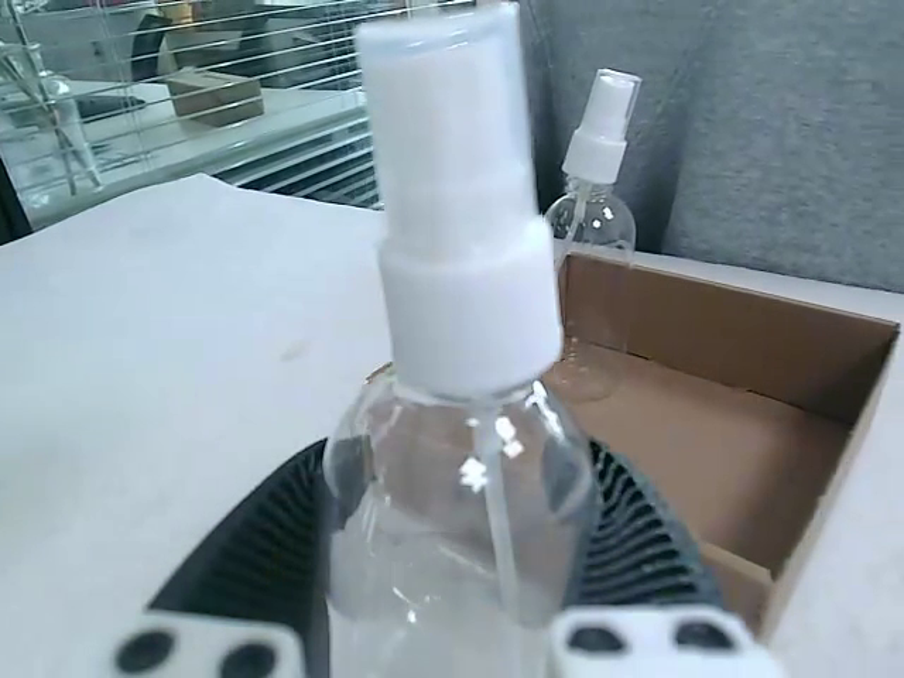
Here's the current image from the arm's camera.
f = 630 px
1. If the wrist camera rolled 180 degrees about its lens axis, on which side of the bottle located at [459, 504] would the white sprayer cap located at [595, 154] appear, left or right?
Left
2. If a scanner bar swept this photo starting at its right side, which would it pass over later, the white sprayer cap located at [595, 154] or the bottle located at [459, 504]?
The bottle
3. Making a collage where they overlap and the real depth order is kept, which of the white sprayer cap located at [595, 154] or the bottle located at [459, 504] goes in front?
The bottle
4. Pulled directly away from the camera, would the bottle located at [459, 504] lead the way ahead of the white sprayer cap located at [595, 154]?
No
